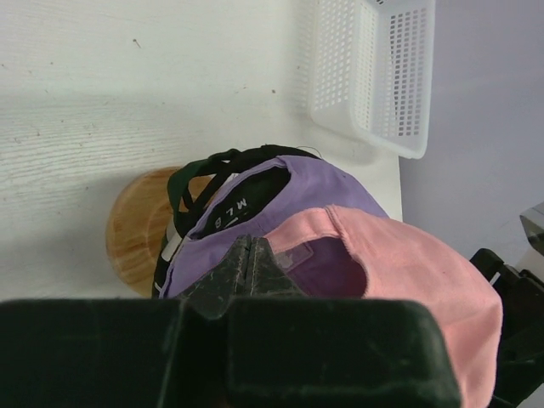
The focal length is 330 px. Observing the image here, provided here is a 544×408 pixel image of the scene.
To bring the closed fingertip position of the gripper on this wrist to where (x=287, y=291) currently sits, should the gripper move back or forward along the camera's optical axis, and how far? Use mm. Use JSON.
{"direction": "back", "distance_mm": 65}

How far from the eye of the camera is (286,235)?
16.4 centimetres

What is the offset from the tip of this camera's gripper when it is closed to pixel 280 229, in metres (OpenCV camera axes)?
(0.013, -0.005, 0.016)

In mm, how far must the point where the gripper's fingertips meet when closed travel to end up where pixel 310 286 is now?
52

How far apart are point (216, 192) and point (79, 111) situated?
0.188 meters

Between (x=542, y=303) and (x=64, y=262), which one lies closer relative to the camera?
(x=542, y=303)

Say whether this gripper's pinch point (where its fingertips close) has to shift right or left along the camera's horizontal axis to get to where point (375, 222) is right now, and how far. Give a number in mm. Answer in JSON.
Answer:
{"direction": "right", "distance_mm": 67}

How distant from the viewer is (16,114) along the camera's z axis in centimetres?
28.9

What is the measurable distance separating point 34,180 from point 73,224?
52mm

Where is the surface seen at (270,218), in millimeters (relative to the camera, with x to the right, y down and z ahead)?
(3, 6, 189)

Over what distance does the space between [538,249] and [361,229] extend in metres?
0.182

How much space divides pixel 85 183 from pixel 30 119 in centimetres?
7.2

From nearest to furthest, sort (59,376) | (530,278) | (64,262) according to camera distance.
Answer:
(59,376)
(530,278)
(64,262)

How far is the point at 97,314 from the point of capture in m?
0.033

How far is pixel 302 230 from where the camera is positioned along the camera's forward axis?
16.5 centimetres

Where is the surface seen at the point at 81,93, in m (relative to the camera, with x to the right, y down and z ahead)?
(-0.180, -0.111, 0.322)

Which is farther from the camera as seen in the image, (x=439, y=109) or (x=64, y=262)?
(x=439, y=109)

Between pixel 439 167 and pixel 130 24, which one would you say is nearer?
pixel 130 24

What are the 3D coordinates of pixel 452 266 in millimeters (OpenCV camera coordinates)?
(102, 32, 180)

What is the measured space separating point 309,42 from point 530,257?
44.4cm

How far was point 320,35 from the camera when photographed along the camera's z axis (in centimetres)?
53.9

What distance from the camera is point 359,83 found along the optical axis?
651mm

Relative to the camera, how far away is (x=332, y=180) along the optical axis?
0.225m

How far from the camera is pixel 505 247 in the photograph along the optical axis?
0.713 meters

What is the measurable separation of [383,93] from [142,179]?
0.537 m

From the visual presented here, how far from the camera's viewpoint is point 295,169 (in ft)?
0.707

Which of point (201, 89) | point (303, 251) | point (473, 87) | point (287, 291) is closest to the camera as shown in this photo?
point (287, 291)
